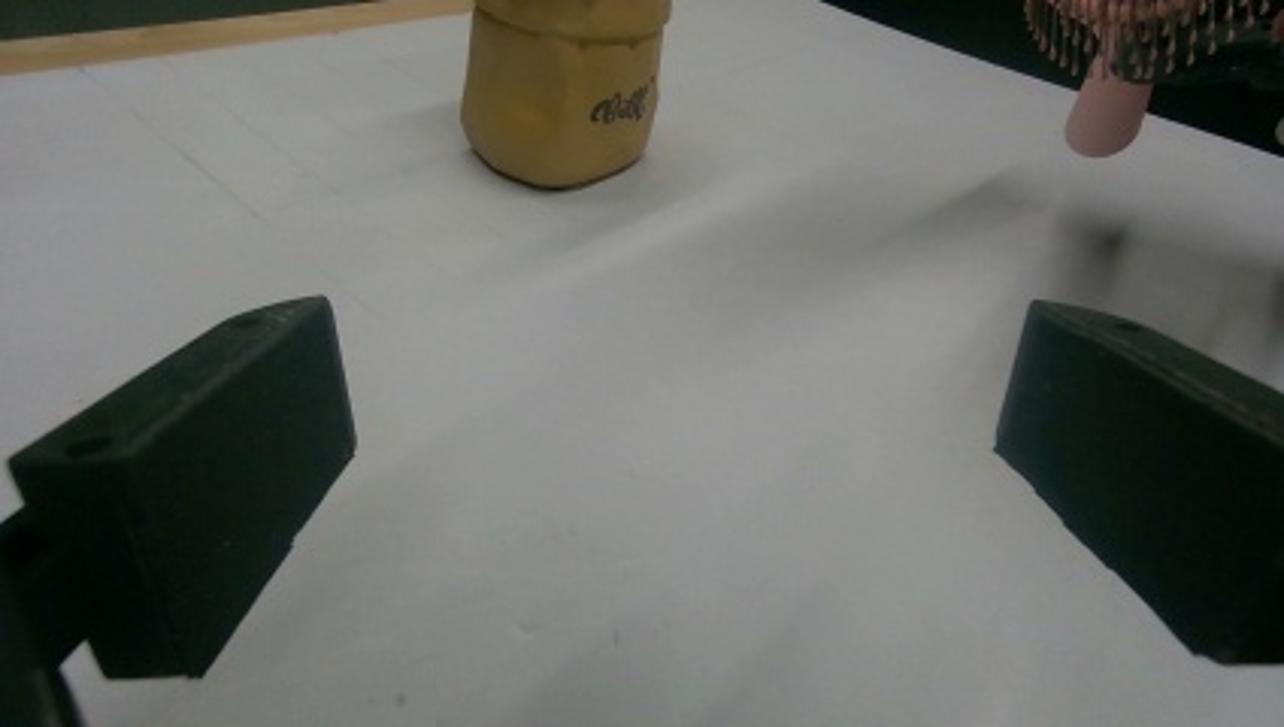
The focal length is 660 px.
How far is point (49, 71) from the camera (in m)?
0.284
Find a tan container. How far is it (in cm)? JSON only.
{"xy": [561, 83], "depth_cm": 24.3}
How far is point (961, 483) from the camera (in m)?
0.186
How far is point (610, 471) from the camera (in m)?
0.171
